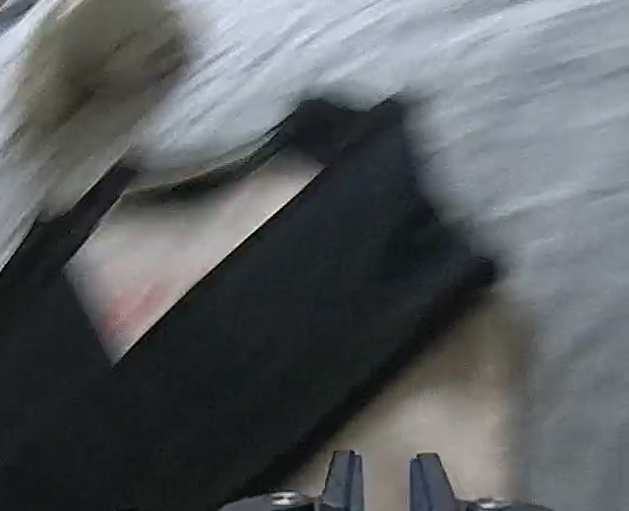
### Depth to the point at <562, 470>, please. (Unit: mm)
198

### Depth to the point at <613, 107>, please. (Unit: mm)
311

### Depth to the point at <424, 185>, please. (Unit: mm)
309

### Depth to the point at <13, 122>, please. (Unit: mm)
608

### Depth to the point at <424, 499>, please. (Unit: mm)
108

### Depth to the point at <195, 451>, please. (Unit: mm)
250

### Would the point at <215, 102> be more than 300 mm from the camera in this shot? Return a boolean.
true

